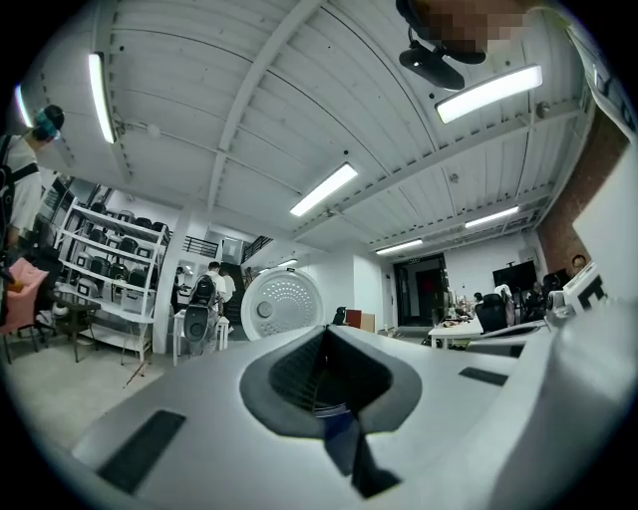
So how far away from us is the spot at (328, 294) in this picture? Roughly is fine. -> 4.0 metres
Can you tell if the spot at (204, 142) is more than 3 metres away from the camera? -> No
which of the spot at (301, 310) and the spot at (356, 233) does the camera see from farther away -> The spot at (356, 233)
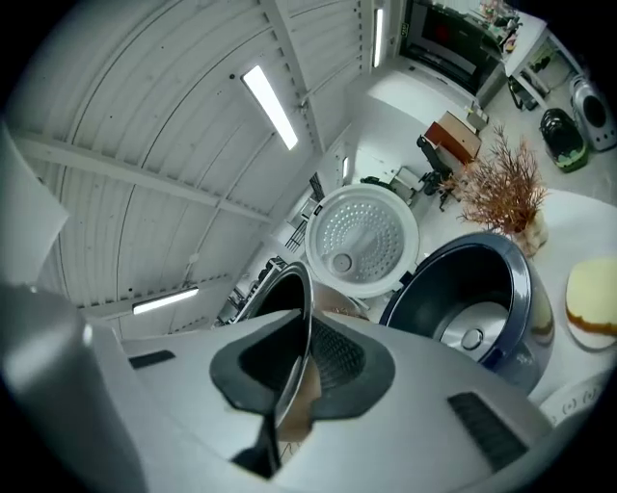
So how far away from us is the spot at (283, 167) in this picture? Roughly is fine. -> 2.7 metres
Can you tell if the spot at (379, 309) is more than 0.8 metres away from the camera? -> Yes
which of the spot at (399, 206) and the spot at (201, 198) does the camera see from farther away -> The spot at (201, 198)
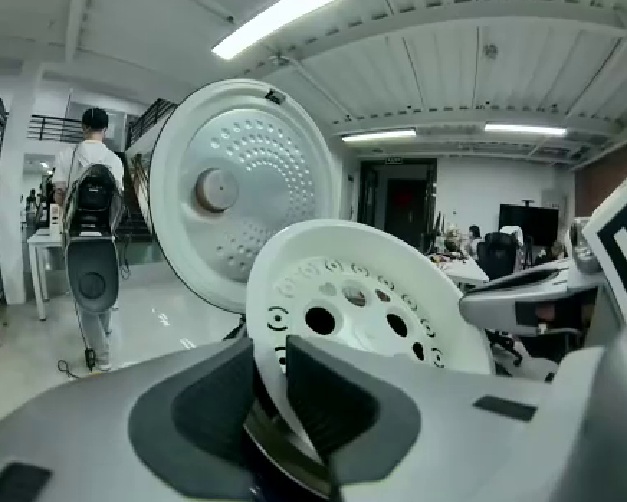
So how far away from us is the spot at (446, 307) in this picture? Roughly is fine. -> 0.2 metres
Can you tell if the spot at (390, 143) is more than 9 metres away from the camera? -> No
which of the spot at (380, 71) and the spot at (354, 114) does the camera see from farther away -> The spot at (354, 114)
